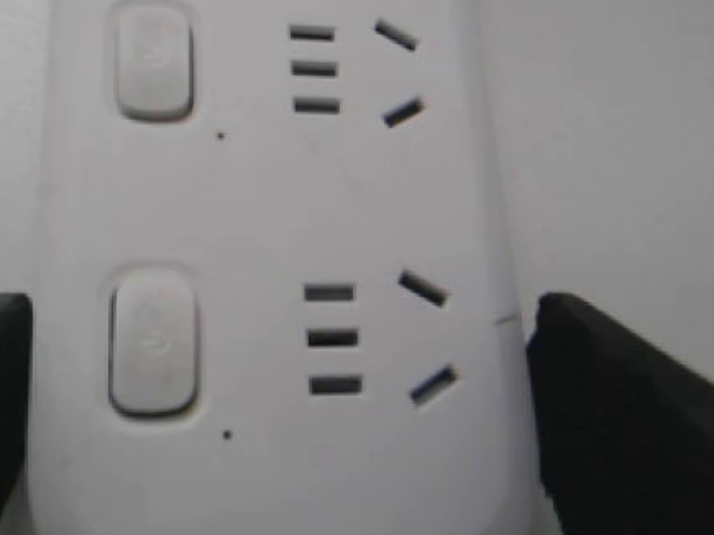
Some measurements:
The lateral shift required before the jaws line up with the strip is 0.1cm to the left.
